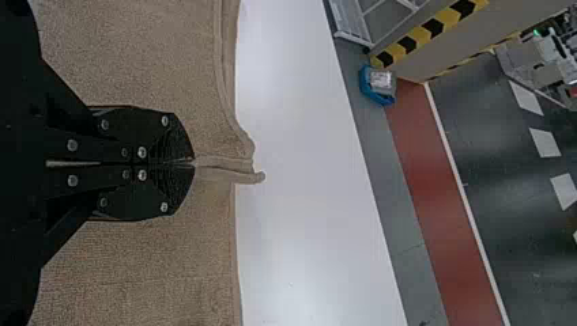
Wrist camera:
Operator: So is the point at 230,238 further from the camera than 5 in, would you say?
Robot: yes
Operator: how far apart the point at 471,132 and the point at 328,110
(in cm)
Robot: Just about 348.1 cm.
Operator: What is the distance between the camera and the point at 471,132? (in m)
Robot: It's about 3.325 m away.
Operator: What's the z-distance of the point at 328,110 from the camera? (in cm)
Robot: It's roughly 46.4 cm from the lens.
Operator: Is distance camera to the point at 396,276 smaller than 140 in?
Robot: yes
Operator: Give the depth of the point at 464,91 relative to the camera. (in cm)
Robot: The depth is 361.6 cm.
